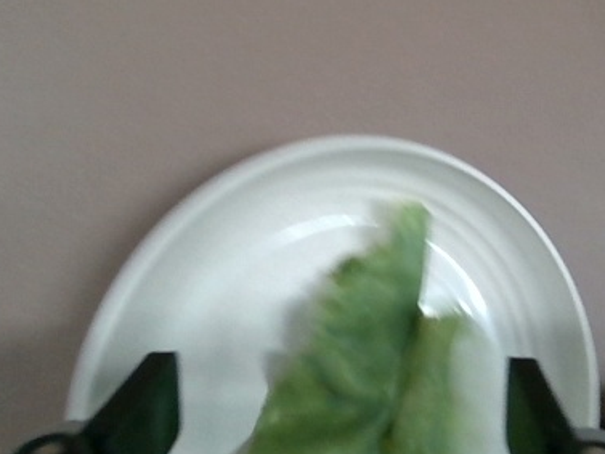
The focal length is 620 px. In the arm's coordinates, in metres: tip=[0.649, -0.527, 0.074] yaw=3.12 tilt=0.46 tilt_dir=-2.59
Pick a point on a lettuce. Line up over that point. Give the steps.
Lettuce: pixel (360, 408)
Spot straight below the gripper: (283, 356)
Gap right in the image ≈ 0.026 m
Gap up in the image ≈ -0.018 m
Image right, in the arm's axes = (cos(yaw), sin(yaw)) = (cos(3.12), sin(3.12)) = (-1.000, 0.022)
Image up, in the arm's axes = (-sin(yaw), cos(yaw)) = (-0.022, -1.000)
Move = gap right * image right + gap up * image up = 0.026 * (-1.000, 0.022) + (-0.018) * (-0.022, -1.000) = (-0.026, 0.019) m
Goal = tip + move = (0.649, -0.527) + (-0.026, 0.019) = (0.623, -0.508) m
Length of the move = sqrt((-0.026)^2 + 0.019^2) = 0.032 m
Lined up before the move (within 0.02 m)? 0.032 >= 0.02, so no
